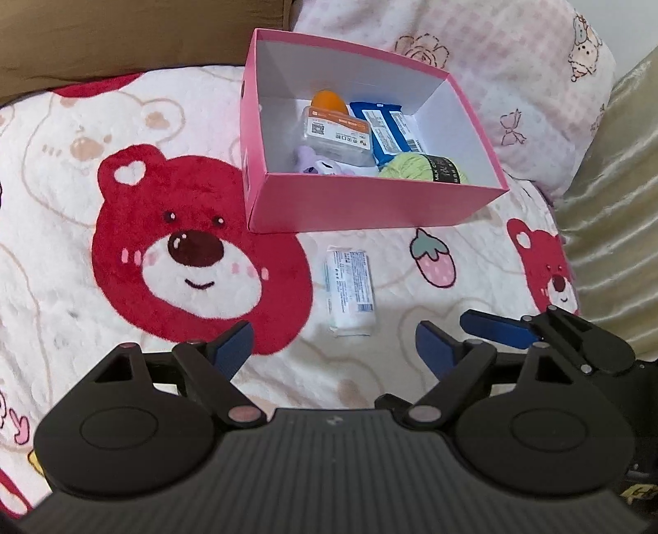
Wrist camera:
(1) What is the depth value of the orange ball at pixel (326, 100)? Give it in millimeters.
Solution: 365 millimeters
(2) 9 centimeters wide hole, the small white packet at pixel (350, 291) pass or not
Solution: Yes
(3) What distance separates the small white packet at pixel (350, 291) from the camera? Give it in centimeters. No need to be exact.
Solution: 30 centimeters
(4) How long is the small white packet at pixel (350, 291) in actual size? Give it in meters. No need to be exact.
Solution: 0.09 meters
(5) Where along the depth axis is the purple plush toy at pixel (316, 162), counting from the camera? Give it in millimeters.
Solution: 322 millimeters
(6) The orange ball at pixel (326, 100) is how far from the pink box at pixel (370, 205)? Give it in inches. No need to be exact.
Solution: 7 inches
